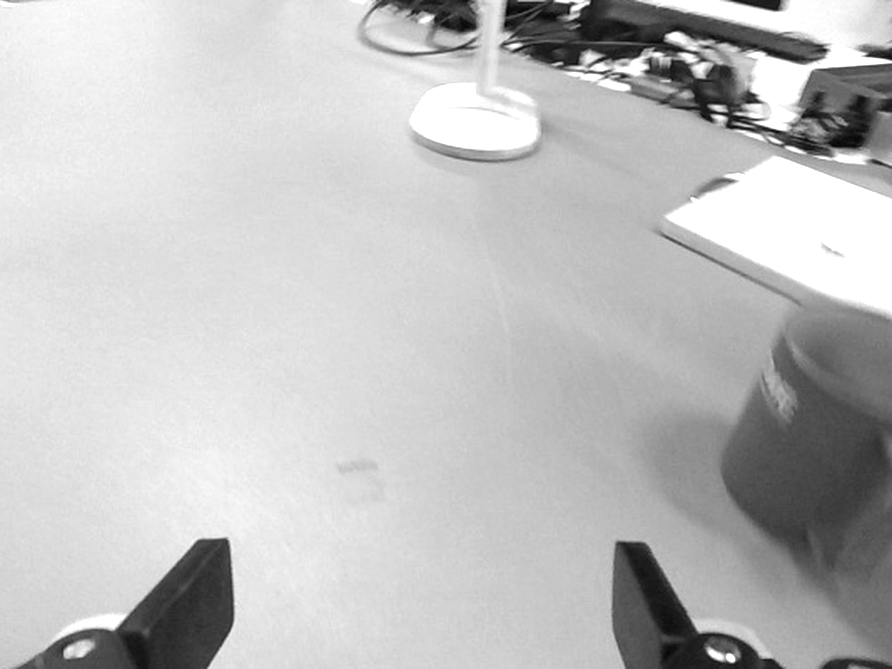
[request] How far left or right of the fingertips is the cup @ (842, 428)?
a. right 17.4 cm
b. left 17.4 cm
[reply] a
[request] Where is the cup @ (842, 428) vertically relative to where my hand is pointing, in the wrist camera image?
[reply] up 1.1 cm
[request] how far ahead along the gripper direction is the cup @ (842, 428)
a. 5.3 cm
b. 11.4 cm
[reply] b
